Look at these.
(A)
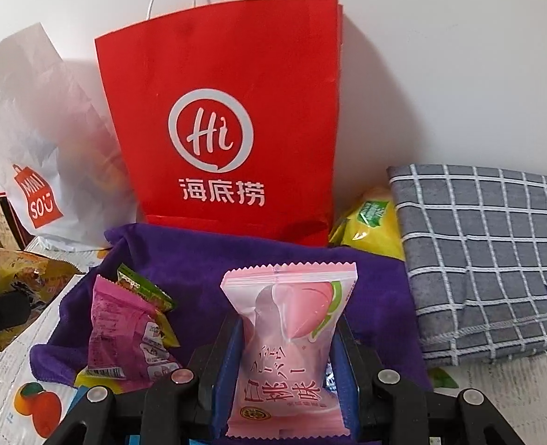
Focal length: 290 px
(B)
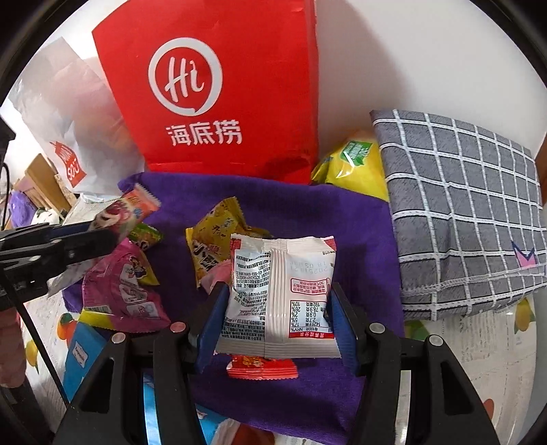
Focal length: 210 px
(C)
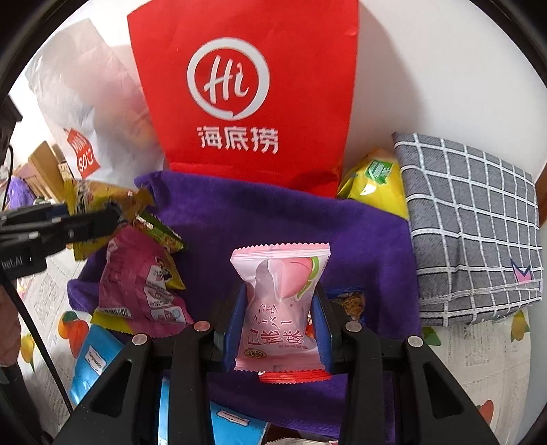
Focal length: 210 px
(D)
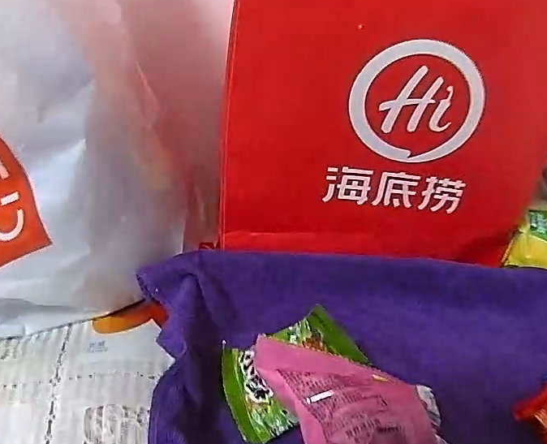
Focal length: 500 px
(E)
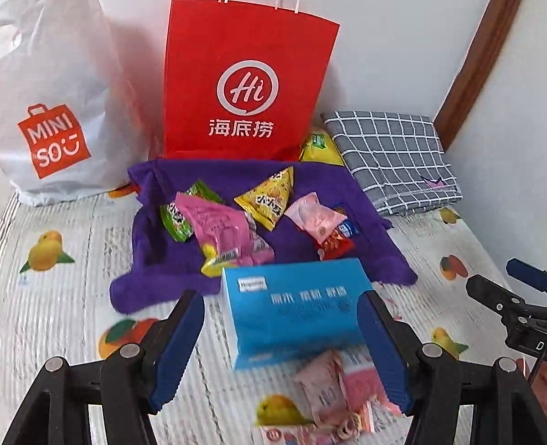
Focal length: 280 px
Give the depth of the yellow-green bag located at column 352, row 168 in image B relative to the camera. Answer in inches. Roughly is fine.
8
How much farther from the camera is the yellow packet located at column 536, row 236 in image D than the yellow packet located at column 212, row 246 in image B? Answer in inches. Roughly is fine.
9
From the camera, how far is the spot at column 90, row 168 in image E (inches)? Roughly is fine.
12
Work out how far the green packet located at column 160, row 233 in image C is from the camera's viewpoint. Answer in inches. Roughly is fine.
7
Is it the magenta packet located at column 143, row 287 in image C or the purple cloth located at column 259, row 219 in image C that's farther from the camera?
purple cloth
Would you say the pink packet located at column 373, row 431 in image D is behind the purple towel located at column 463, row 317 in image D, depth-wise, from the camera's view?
no
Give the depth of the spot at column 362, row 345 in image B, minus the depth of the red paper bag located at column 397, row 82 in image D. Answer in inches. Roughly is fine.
-9
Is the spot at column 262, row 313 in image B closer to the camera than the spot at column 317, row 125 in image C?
yes
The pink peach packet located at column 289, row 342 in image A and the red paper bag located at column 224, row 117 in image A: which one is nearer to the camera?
pink peach packet
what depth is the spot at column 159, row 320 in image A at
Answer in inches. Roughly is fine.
9
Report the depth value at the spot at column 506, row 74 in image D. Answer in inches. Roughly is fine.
11
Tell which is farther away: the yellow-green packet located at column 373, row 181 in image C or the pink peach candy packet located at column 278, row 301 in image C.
yellow-green packet
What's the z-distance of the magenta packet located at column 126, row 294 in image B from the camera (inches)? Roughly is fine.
5
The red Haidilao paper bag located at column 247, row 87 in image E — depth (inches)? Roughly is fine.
14
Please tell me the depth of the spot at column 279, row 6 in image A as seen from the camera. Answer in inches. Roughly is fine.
7
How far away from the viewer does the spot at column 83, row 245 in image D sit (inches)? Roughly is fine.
11
